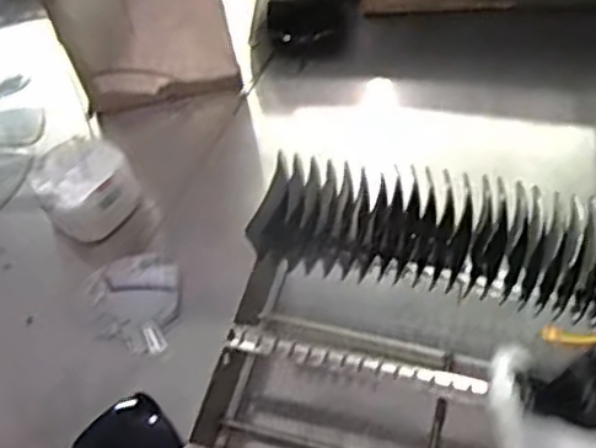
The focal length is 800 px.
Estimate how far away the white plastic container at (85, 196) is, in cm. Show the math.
Endpoints: (57, 145), (116, 230)
True span ~ 9.1 cm
Apparent span = sqrt((116 - 57)**2 + (230 - 145)**2) = 103 px
Depth = focal length * true span / apparent span = 800 * 9.1 / 103 = 70.7 cm
